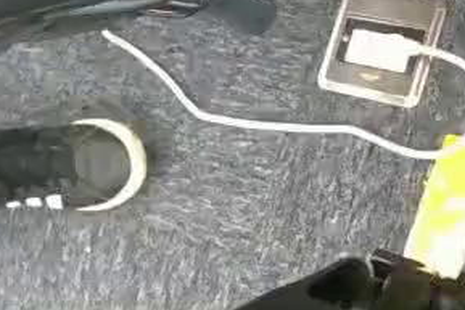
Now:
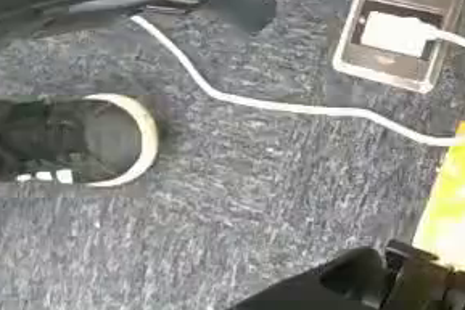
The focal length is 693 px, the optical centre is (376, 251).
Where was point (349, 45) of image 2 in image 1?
[334, 63]
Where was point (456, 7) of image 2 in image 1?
[437, 22]
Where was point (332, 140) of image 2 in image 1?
[319, 157]
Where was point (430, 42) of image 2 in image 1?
[413, 57]
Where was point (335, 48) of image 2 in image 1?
[319, 67]
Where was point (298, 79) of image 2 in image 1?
[284, 98]
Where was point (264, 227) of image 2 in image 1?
[255, 245]
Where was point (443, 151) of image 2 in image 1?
[430, 164]
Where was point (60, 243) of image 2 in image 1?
[51, 268]
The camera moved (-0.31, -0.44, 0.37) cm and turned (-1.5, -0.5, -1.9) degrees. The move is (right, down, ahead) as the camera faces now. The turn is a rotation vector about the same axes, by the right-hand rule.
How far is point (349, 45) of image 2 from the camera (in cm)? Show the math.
Match in image 1: (334, 63)
Lens distortion: small
Corrected for the turn = (334, 63) rotated by (1.5, 0.5, 1.9) degrees = (346, 42)
Parallax in x = 346 − 349 = -3 px, too small to triangulate
Depth by eye ≈ 81.8 cm
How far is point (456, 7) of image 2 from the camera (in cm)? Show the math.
Match in image 1: (437, 22)
Lens distortion: small
Corrected for the turn = (437, 22) rotated by (1.5, 0.5, 1.9) degrees = (452, 4)
Parallax in x = 452 − 456 = -4 px, too small to triangulate
Depth by eye ≈ 77.6 cm
